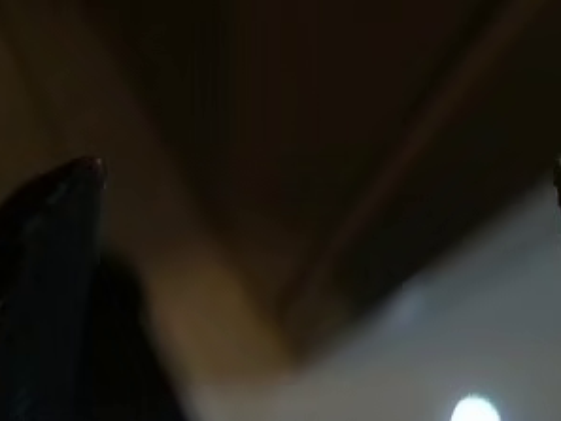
checking depth order, the point at (85, 106) or the point at (17, 306) nearer the camera?
[1] the point at (85, 106)
[2] the point at (17, 306)
2
Based on this photo, what's the distance between the point at (40, 106) and the point at (17, 306)?
[1] 45 centimeters
[2] 23 centimeters
[3] 88 centimeters
3
camera to the point at (308, 380) distance pls
[1] 13 centimeters
[2] 25 centimeters
[3] 84 centimeters
[4] 45 centimeters
3
Hey, which is nearer the camera, the point at (150, 299) or the point at (327, 250)?
[1] the point at (150, 299)
[2] the point at (327, 250)
2
What distance is there between the point at (308, 380) and the point at (327, 250)?
[1] 56 centimeters
[2] 31 centimeters
2
the depth at the point at (214, 293)?
[1] 19 centimeters
[2] 40 centimeters
[3] 86 centimeters
[4] 183 centimeters
3
Would you say the point at (40, 106) lies more than 60 centimeters from where the camera is?
[1] No
[2] Yes
2
The point at (85, 106) is how far from the point at (150, 299)?
[1] 65 centimeters
[2] 25 centimeters
[3] 40 centimeters
2
